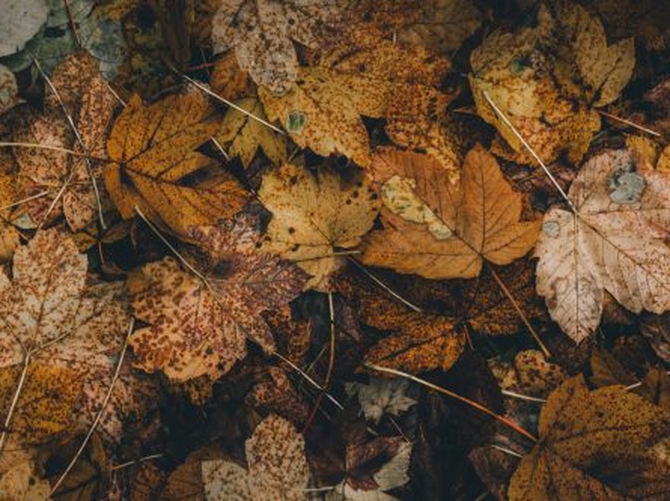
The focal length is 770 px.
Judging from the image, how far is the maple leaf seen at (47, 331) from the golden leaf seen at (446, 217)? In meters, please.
About 0.237 meters, straight-line.
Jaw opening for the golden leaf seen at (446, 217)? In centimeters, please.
9.1 centimeters
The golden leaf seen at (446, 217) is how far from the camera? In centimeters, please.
44.5 centimeters or so.
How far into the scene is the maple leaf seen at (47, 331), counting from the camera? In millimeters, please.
About 437 millimeters from the camera.
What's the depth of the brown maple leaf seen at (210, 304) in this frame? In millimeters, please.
444 millimeters, roughly.
